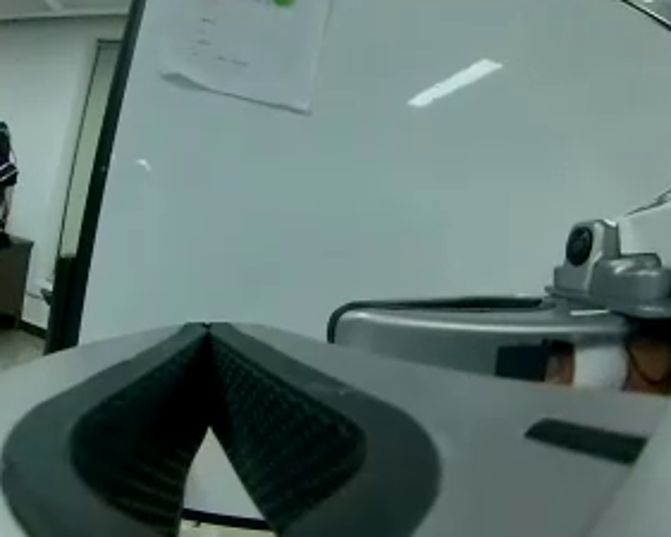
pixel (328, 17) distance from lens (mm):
399
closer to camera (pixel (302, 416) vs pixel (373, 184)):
pixel (302, 416)
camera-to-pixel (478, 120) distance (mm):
471
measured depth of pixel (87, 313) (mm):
375
